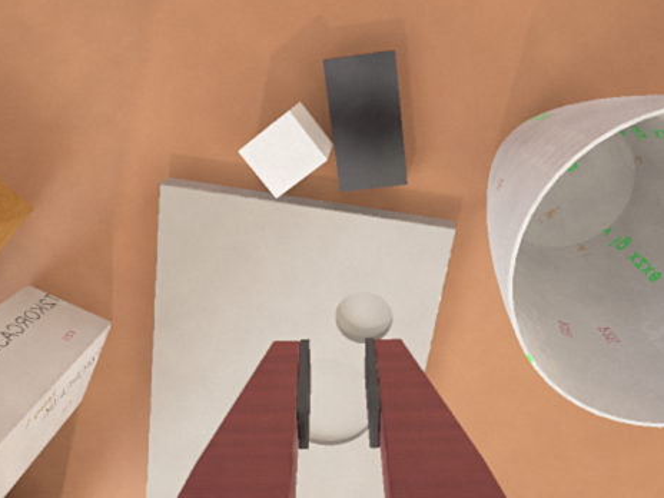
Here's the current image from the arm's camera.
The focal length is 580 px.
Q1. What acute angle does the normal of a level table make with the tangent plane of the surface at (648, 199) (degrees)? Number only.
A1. 12

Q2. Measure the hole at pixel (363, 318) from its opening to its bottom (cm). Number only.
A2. 0.7

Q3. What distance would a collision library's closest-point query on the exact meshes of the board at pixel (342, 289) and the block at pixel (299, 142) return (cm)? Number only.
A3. 0.9

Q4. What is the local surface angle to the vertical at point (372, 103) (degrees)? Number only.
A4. 90

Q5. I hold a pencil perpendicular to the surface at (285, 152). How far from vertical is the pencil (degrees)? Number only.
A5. 0

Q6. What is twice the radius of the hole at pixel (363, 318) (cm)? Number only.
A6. 2.9

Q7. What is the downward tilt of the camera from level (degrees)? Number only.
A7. 69

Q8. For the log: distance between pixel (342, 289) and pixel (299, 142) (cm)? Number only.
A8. 8.3

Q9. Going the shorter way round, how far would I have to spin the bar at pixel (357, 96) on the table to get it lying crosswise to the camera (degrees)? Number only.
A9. 82

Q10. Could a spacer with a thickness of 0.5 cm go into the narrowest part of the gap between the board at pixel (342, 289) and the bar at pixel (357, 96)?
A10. yes

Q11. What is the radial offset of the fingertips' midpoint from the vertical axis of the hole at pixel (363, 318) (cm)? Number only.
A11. 8.1

